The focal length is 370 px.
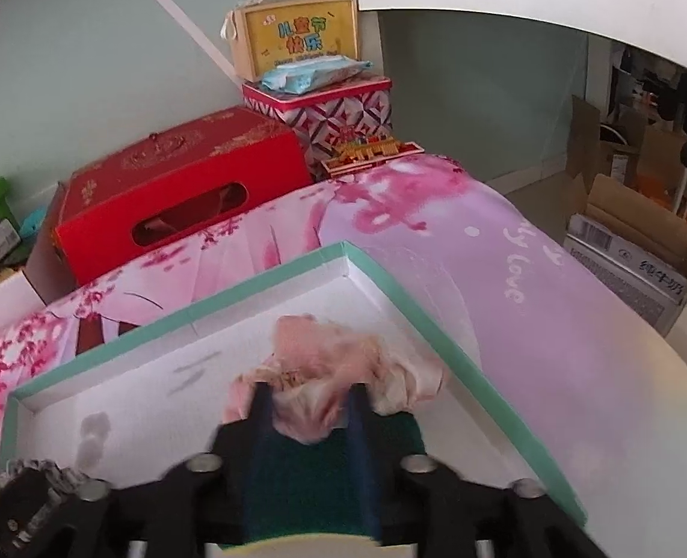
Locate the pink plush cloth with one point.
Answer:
(330,359)

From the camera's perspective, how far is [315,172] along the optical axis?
0.56 metres

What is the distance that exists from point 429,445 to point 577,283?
0.598 ft

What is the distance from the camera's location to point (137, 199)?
386 mm

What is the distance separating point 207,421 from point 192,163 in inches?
12.98

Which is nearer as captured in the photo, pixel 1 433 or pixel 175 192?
pixel 1 433

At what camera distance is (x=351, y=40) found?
22.04 inches

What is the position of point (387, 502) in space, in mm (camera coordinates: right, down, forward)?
(11, 48, 69)

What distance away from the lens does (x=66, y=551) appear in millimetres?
41

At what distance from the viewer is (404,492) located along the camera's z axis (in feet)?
0.24

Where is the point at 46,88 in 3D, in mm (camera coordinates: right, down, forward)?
(-489, -336, 412)

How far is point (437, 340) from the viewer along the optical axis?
20.0 cm

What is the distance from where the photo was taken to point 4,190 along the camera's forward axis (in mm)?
419

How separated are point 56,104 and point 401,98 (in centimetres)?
73.3

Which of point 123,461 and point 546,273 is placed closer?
point 123,461

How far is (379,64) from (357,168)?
25.7 centimetres

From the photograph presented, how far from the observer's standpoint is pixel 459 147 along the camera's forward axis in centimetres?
98.4

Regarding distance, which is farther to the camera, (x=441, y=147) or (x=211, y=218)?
(x=441, y=147)

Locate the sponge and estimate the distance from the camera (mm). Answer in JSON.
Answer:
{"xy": [312, 480], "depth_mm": 141}
